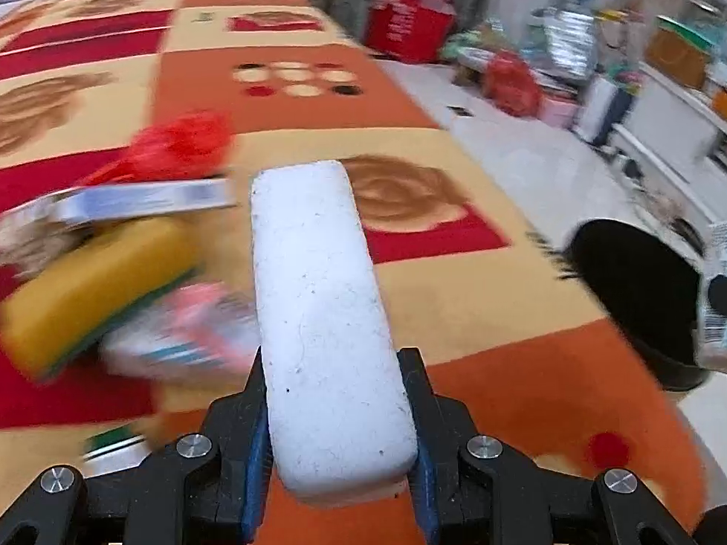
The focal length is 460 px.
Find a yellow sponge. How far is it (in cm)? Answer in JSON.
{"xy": [98, 295], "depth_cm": 18.2}
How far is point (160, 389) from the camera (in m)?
0.21
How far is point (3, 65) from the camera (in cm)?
50.6
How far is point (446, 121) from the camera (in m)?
1.67
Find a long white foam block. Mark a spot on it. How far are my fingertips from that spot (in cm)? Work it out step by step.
Where the fingertips would meet: at (336, 371), depth ≈ 13.1 cm
Long white foam block: at (321, 317), depth ≈ 9.7 cm
Ahead = object depth - fingertip depth = 9.7 - 13.1 = -3.4 cm
Right of the fingertips ≈ -0.3 cm
Down from the fingertips ≈ -2.1 cm
Total distance = √(ahead² + right² + down²) = √((-3.4)² + (-0.3)² + (-2.1)²) = 4.0 cm
